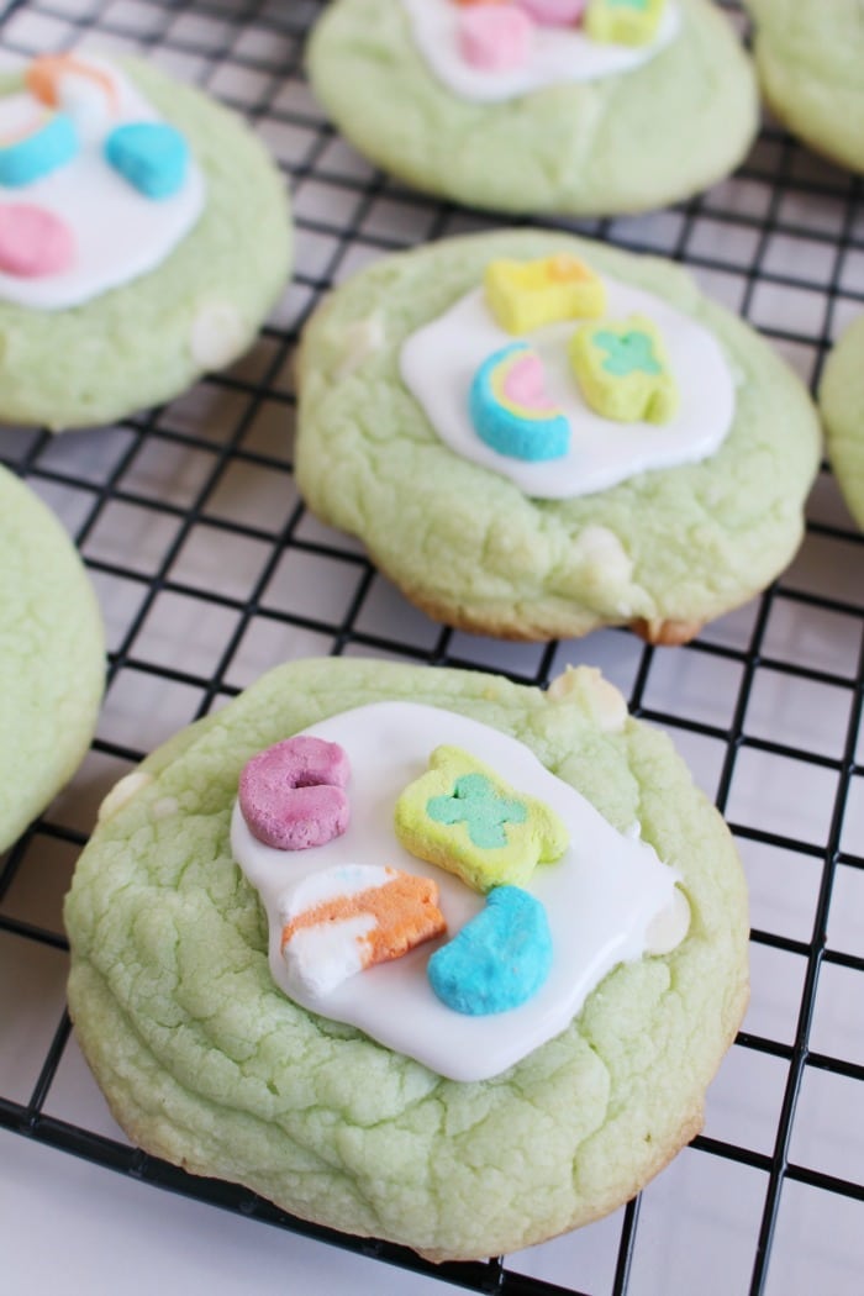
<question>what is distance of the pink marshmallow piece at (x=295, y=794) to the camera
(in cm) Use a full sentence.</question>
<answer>Judging by eye, the pink marshmallow piece at (x=295, y=794) is 22.0 cm from the camera.</answer>
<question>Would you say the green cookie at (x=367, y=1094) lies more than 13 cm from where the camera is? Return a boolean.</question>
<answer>true</answer>
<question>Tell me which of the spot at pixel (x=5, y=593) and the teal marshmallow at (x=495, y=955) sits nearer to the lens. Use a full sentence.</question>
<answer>From the camera's viewpoint, the closer of the spot at pixel (x=5, y=593) and the teal marshmallow at (x=495, y=955) is the teal marshmallow at (x=495, y=955).</answer>
